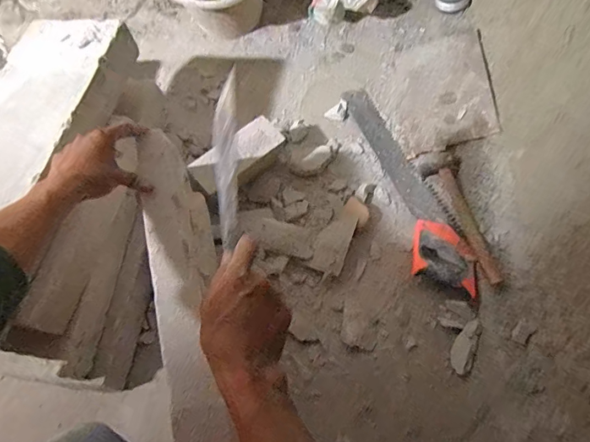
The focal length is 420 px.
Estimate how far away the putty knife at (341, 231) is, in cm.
86.6
